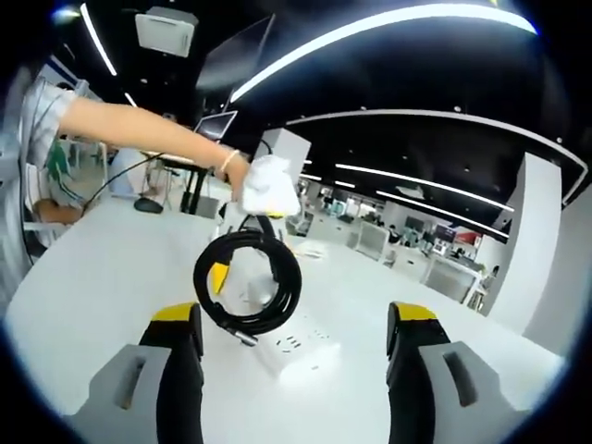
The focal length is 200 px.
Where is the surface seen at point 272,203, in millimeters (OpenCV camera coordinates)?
(-27, -20, 235)

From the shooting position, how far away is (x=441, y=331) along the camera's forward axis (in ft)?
0.21

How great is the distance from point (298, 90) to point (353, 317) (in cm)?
377.9

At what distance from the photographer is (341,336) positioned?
25.3 cm

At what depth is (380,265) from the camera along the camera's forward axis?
0.86 meters

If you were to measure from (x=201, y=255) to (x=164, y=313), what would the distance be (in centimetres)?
6.6

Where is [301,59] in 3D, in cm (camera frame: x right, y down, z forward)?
(9.5, -241.4, 219.4)

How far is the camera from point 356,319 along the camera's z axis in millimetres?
314

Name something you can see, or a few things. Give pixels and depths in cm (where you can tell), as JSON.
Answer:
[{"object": "monitor", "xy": [215, 125], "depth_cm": 74.9}, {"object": "table", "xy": [92, 269]}, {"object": "looped cable", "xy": [248, 283]}, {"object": "power strip", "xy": [296, 347], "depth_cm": 17.3}]

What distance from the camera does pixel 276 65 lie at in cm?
207.2

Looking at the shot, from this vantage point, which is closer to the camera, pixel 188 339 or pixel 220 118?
pixel 188 339

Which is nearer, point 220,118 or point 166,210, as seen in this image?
point 166,210

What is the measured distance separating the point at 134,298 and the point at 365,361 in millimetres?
312

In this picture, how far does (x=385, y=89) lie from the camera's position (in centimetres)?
214.3

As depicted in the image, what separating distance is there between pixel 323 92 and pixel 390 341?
3.65 m

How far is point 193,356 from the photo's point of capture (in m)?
0.06

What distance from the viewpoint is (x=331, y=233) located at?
2944mm

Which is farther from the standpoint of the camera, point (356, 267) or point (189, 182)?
point (189, 182)
